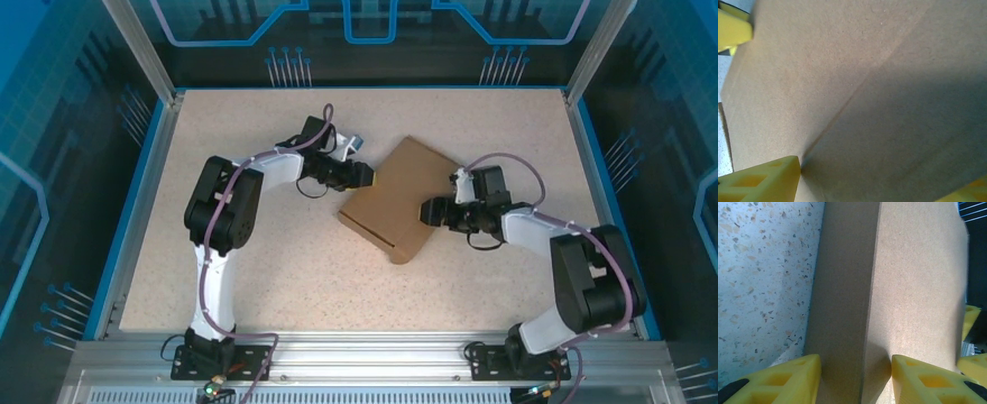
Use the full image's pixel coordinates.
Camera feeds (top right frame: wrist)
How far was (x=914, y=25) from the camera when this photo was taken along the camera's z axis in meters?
0.062

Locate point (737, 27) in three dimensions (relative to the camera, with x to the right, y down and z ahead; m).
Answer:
(-0.101, -0.065, 0.142)

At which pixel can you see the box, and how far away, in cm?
(814, 67), 9.6 cm

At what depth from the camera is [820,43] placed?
9.3 centimetres

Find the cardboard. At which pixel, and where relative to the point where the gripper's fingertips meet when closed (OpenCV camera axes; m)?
(844,63), offset (-0.006, -0.054, -0.010)

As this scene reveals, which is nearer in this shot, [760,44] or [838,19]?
[838,19]

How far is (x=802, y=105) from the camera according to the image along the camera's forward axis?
0.333 feet

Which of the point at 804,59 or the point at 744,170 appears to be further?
the point at 804,59

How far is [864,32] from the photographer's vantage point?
7.5 cm

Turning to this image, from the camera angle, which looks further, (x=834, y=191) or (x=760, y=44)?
(x=760, y=44)

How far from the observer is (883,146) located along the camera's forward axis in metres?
0.071

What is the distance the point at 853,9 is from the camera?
80 millimetres

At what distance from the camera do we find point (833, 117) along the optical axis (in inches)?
3.42

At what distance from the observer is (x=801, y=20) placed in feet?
0.342

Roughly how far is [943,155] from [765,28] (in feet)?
0.491

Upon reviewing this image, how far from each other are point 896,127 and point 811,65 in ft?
0.202

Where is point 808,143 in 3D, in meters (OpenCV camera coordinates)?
(-0.027, 0.025, 0.099)

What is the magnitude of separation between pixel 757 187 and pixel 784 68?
79 mm

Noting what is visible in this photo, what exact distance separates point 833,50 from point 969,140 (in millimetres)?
71
